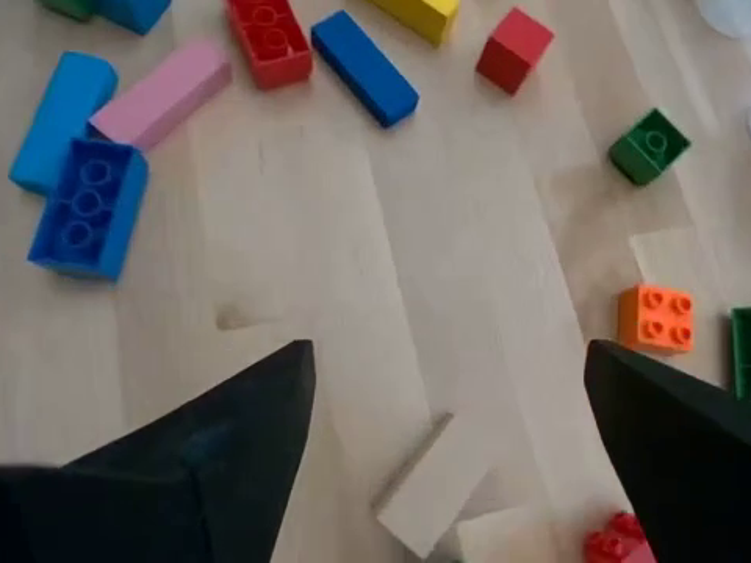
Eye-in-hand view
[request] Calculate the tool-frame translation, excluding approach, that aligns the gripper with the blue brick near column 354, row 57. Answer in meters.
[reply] left by 0.040m, up by 0.074m
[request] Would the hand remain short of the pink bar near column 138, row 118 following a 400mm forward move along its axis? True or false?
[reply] false
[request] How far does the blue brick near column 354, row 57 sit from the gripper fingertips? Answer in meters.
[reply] 0.234m
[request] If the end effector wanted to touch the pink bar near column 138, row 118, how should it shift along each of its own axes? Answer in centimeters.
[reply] left by 14.8cm, up by 4.3cm, forward by 17.6cm
